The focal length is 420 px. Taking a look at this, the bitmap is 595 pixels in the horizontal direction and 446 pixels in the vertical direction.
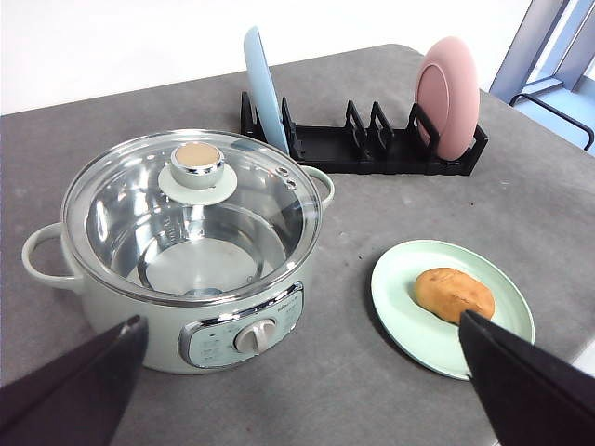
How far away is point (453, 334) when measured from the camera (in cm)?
51.5

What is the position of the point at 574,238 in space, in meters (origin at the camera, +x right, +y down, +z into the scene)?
(0.426, 0.026, 0.684)

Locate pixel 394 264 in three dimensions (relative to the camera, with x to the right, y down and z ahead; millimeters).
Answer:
(115, 57, 573)

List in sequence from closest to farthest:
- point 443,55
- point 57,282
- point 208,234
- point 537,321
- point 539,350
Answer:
point 539,350 → point 57,282 → point 208,234 → point 537,321 → point 443,55

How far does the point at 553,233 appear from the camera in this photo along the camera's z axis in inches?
26.97

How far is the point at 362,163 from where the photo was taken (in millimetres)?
707

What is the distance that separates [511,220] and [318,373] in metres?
0.43

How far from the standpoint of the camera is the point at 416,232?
0.64 metres

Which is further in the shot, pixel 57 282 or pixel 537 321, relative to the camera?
pixel 537 321

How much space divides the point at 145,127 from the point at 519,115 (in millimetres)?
800

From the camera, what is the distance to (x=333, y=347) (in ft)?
1.57

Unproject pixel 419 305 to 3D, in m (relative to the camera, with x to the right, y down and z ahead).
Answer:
(0.141, 0.106, 0.541)

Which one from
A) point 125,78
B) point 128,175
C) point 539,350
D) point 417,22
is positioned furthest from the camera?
point 417,22

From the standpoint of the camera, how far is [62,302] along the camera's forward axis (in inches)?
18.56

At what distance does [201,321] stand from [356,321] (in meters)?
0.22

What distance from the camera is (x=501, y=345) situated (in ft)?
0.30

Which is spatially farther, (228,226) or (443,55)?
(443,55)

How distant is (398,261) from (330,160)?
0.22m

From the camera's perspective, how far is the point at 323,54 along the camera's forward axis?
105.2 centimetres

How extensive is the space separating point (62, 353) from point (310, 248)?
0.902 feet

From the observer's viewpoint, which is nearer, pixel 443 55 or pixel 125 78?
pixel 443 55

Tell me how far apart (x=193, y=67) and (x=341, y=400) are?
70.3cm

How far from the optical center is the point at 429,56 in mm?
701
